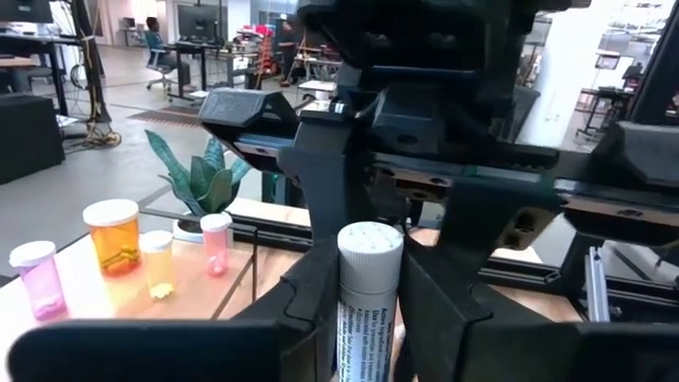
the white cap at <368, 240> width:
16 millimetres.
estimated depth of the white-capped labelled vial at <156, 239>:
310 millimetres.
the white cap at <368, 240> depth value:
90 millimetres.
